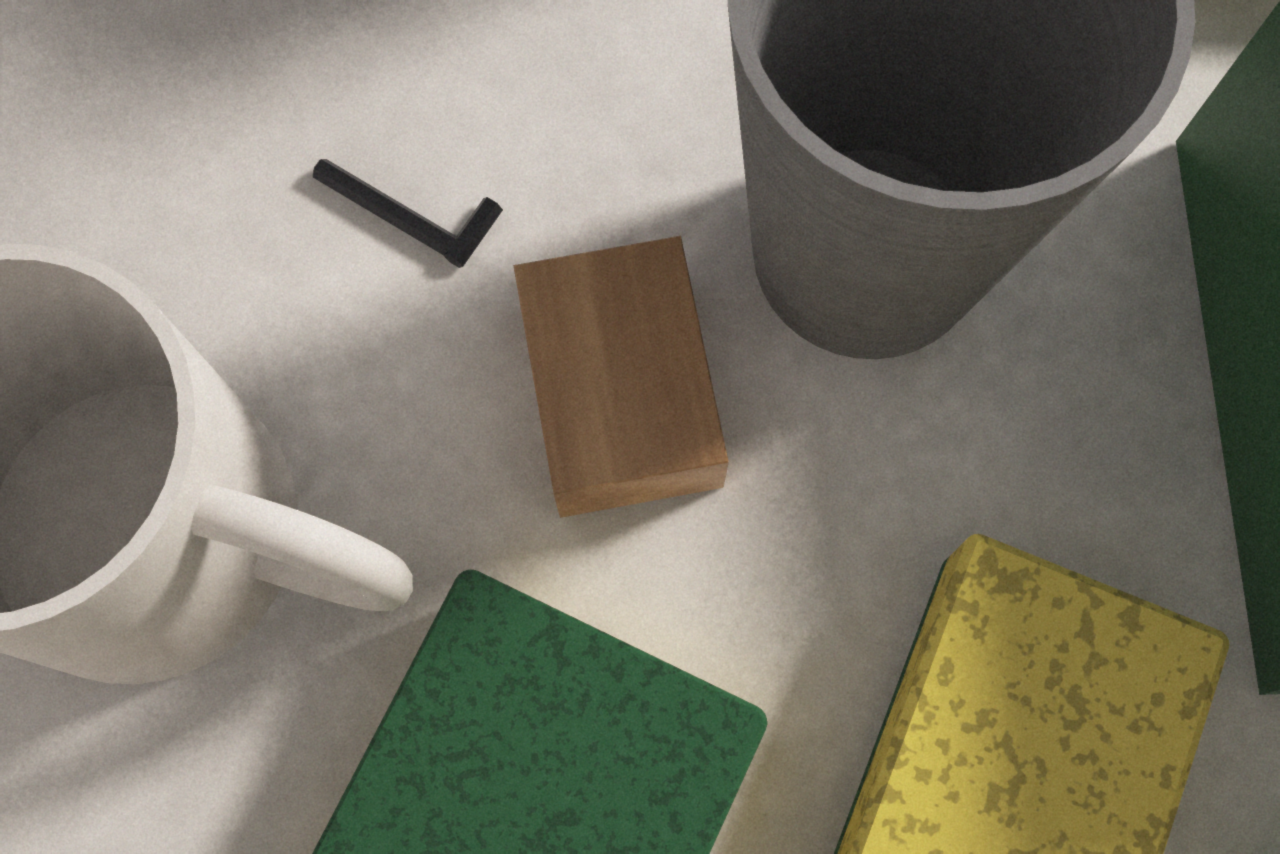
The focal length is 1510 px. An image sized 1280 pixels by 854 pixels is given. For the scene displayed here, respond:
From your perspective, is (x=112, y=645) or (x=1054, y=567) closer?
(x=112, y=645)

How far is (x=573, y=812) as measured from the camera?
0.30m

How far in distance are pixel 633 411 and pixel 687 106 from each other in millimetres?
90

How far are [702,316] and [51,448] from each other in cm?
15.3

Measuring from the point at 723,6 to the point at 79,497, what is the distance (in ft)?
0.64

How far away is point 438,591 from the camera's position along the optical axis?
0.34m

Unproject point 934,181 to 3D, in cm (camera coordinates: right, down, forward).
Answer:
(7.1, -5.9, 36.2)

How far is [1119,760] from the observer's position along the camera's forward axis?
30.1cm

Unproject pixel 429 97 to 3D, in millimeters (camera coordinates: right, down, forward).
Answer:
(-52, -82, 374)

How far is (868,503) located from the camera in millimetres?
345

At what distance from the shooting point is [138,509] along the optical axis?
13.45 inches

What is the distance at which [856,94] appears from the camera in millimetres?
342

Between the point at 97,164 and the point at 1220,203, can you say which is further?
the point at 97,164

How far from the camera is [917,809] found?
298 mm

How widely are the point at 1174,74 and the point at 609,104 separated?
0.518ft

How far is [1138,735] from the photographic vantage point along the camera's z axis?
302 mm

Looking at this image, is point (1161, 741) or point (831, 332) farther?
point (831, 332)
